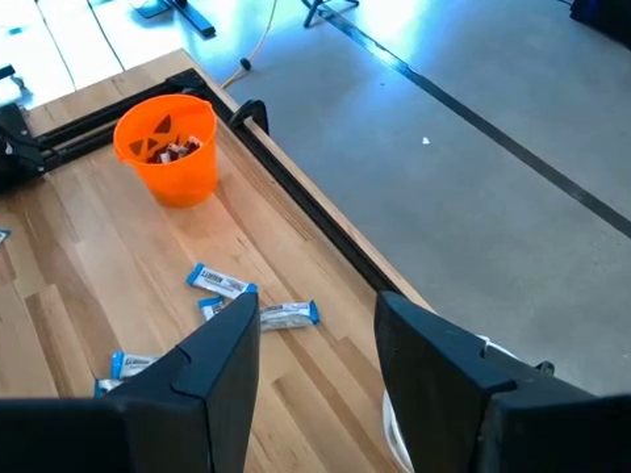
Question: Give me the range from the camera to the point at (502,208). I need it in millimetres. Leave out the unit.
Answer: 1768

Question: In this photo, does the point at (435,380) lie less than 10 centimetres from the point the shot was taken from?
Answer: yes

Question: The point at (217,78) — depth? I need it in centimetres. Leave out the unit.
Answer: 223

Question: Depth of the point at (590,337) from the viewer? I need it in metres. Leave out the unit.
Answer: 1.47

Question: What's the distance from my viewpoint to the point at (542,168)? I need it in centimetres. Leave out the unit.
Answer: 189

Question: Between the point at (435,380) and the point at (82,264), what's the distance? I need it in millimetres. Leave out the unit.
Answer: 638

